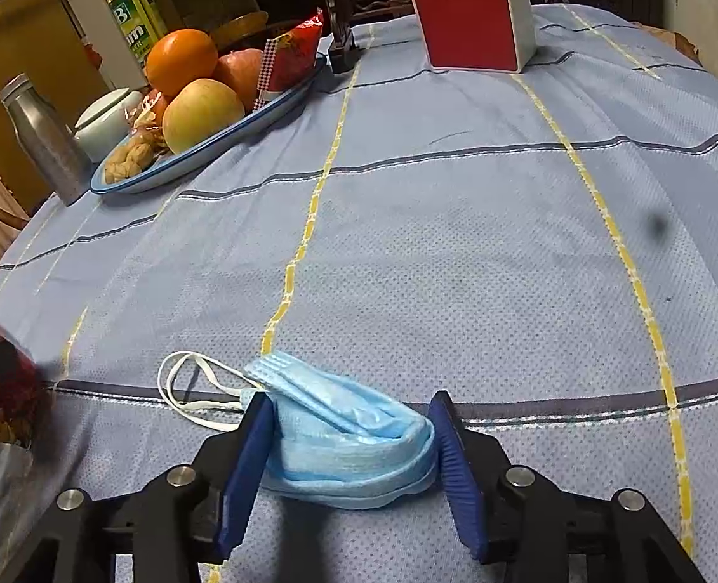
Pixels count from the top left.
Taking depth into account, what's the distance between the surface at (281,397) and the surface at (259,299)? 0.069 meters
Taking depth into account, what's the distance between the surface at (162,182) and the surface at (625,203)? 0.335 meters
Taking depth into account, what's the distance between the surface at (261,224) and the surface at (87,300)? 0.143 meters
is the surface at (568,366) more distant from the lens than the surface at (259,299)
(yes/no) no
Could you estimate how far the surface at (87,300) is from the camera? 0.226 meters
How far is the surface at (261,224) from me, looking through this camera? 0.214 meters
